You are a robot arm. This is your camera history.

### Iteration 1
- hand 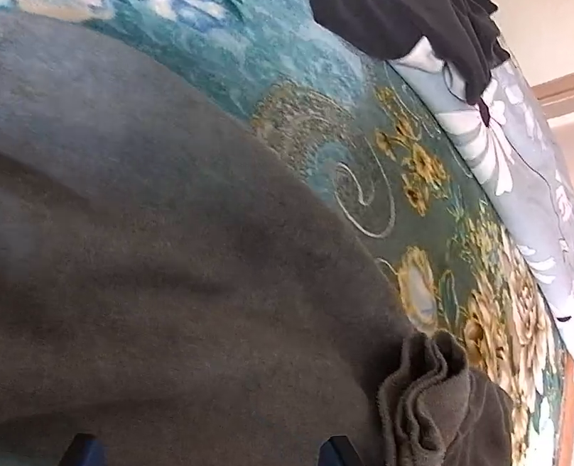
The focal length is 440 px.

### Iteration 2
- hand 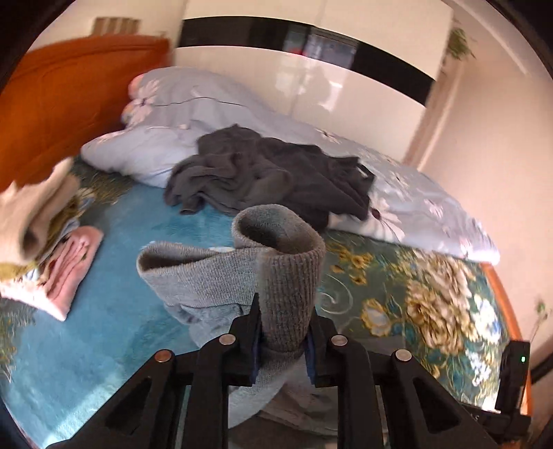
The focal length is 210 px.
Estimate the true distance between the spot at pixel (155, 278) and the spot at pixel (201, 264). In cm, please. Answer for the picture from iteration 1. 2.2 centimetres.
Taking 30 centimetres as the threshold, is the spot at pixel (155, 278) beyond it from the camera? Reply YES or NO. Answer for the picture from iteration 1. NO.
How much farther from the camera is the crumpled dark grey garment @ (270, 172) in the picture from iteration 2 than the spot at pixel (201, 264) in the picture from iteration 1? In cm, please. 33.5 centimetres.
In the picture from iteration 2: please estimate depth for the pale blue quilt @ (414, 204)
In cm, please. 62.3 centimetres.
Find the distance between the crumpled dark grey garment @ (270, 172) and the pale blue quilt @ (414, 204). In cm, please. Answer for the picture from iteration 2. 50.9 centimetres.
